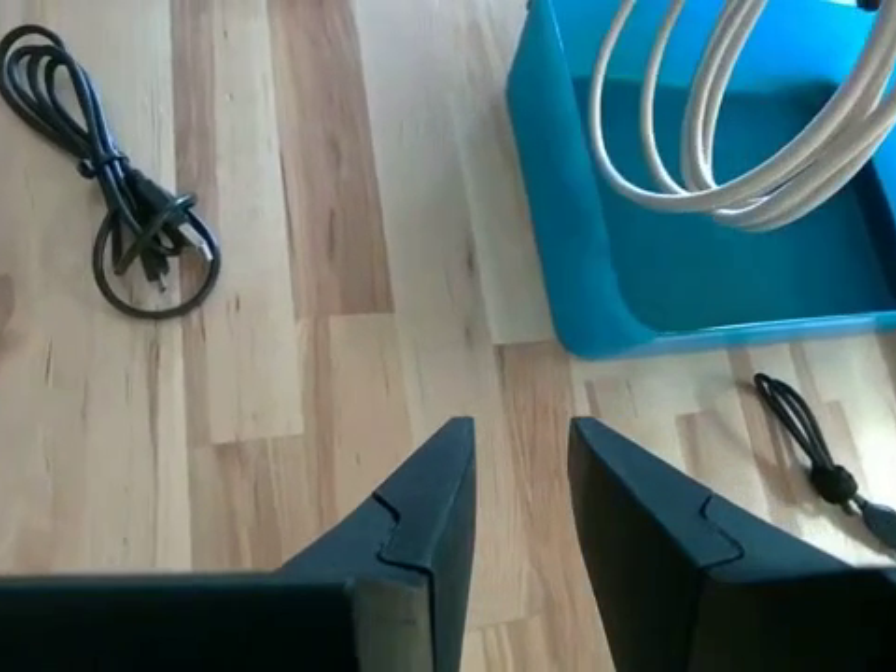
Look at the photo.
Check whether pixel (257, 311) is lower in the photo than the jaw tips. no
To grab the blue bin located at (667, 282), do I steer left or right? right
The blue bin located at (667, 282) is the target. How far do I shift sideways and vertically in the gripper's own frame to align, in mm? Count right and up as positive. [95, -33]
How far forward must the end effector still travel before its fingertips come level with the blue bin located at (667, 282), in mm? 223
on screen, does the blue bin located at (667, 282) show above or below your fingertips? above
